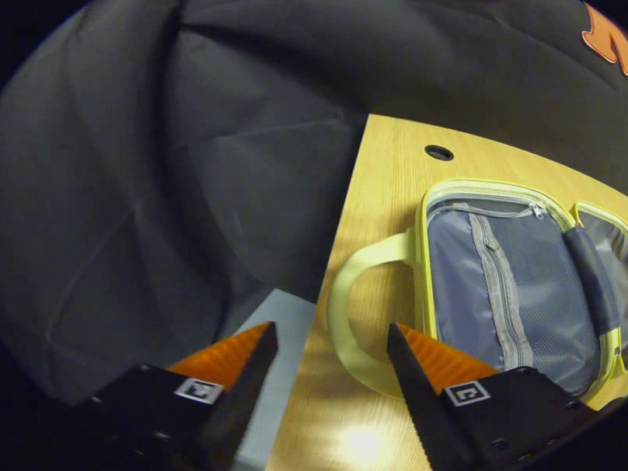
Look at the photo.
I'm trying to figure out if pixel 246,246 or pixel 488,109 is closer to the camera. Which?
Answer: pixel 488,109
If I'm looking through this camera, how far away is pixel 434,176? Answer in millimeters. Just the number.
Answer: 296
Judging by depth only, is pixel 538,167 nearer to the viewer than pixel 404,190? Answer yes or no.
Answer: no
